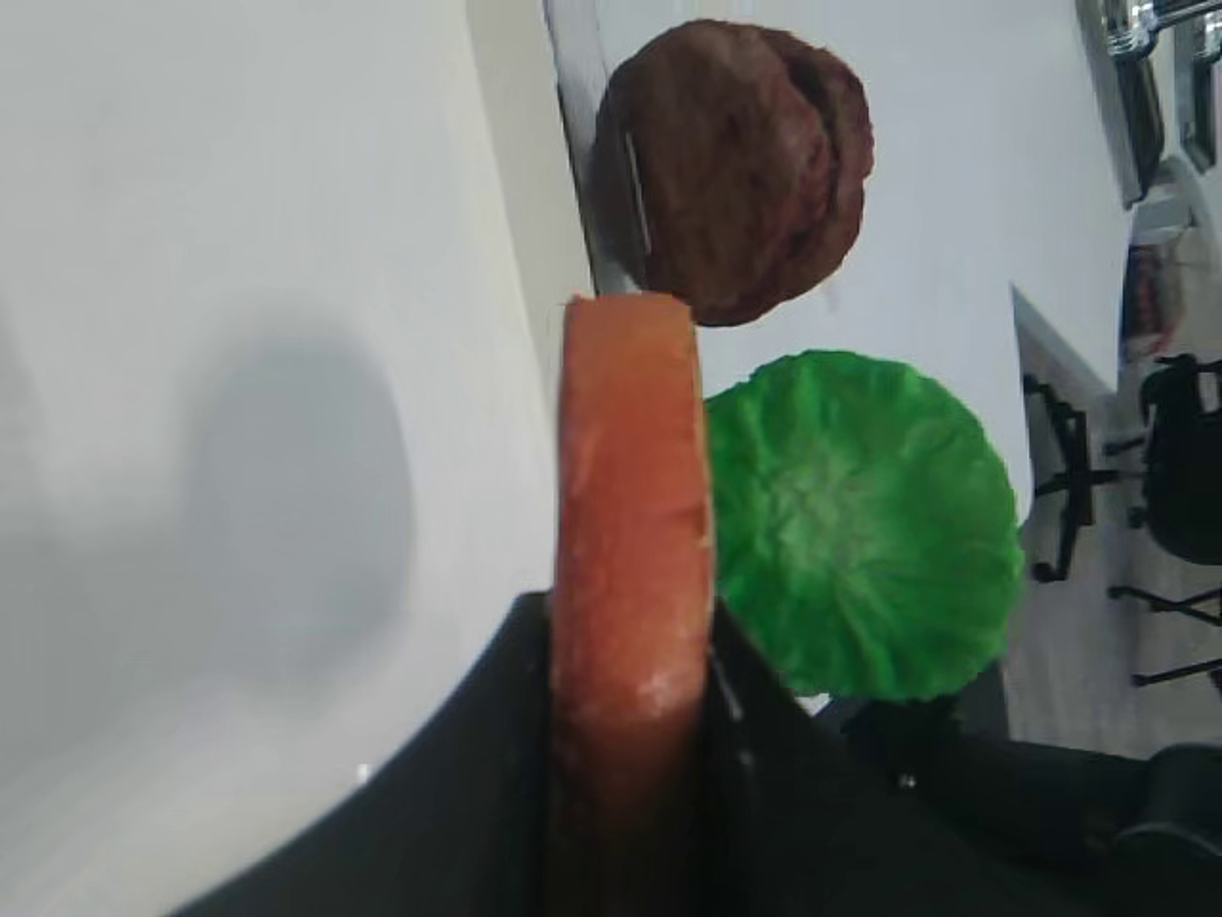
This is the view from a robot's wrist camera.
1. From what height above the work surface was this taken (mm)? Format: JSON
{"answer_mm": 215}
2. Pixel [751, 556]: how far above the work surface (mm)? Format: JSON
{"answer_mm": 33}
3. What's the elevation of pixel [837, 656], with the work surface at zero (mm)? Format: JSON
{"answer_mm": 59}
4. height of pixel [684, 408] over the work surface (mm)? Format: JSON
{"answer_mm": 158}
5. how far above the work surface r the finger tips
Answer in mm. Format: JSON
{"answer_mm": 135}
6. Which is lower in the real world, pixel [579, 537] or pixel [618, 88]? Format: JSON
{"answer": "pixel [618, 88]"}
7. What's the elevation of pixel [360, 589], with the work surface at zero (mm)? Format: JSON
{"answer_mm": 0}
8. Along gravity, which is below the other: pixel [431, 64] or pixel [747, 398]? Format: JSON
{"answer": "pixel [431, 64]"}
